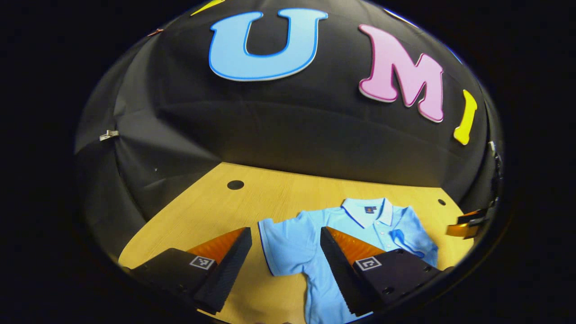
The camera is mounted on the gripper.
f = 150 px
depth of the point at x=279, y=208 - 13.5 in
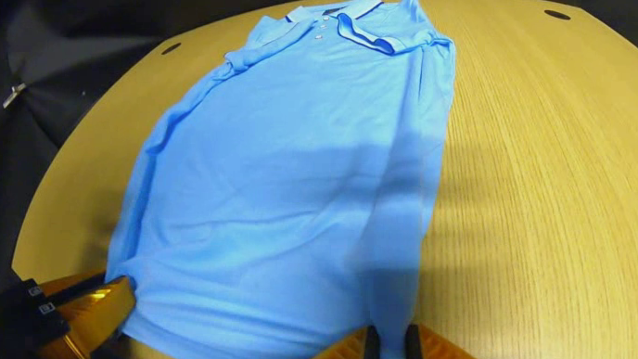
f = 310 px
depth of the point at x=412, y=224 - 6.5 in
